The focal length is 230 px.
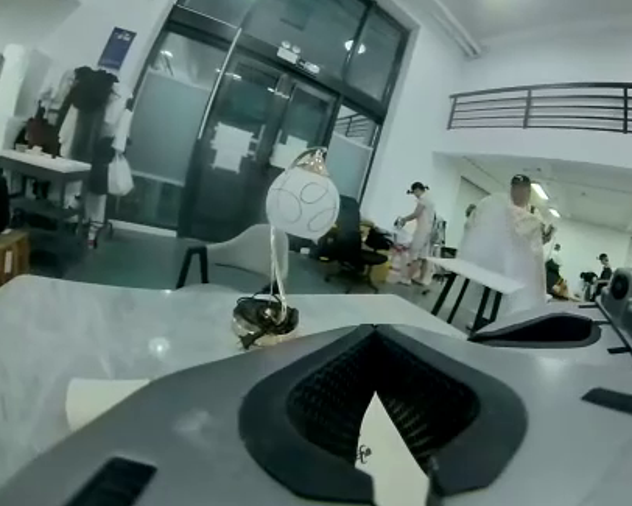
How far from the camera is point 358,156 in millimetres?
3516

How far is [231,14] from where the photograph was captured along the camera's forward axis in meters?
2.050

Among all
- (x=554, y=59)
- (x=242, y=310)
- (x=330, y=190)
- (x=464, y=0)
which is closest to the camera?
(x=330, y=190)

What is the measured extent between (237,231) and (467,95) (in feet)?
14.851

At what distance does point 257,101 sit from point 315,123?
85.2 cm

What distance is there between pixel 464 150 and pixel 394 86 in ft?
5.435

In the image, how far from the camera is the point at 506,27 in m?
2.011

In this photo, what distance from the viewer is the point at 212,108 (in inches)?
98.54

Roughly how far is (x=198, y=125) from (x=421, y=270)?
11.716ft

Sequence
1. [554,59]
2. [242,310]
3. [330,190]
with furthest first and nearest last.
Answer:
1. [554,59]
2. [242,310]
3. [330,190]

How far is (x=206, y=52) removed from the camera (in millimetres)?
2191

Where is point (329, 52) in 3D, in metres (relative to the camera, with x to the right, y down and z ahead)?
(0.053, -2.869, 2.680)

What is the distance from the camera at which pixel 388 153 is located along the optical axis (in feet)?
10.921

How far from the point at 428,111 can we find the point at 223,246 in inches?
157.22

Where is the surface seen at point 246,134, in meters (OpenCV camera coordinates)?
(-0.933, -1.459, 2.784)

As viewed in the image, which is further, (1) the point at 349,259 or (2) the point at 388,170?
(2) the point at 388,170

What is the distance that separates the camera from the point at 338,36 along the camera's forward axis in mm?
2614

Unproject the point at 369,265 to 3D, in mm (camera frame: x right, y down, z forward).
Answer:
(646, 162, 2841)

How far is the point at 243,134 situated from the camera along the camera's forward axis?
277.1 cm

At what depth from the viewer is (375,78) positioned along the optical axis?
3.083 m

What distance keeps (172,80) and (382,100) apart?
3.067m

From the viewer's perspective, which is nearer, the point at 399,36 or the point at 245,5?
the point at 245,5

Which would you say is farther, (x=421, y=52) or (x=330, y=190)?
(x=421, y=52)
